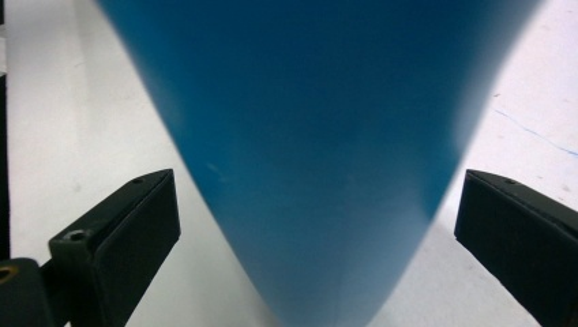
The range from the camera to point column 123, row 75 is 25.3 cm.
When point column 560, row 147 and point column 530, row 71 are compared by distance to the camera, the closer is point column 560, row 147.
Point column 484, row 230 has a depth from the camera of 8.4 cm.
Along the optical axis, point column 59, row 154 is offset behind point column 551, row 235 by 14.3 cm.
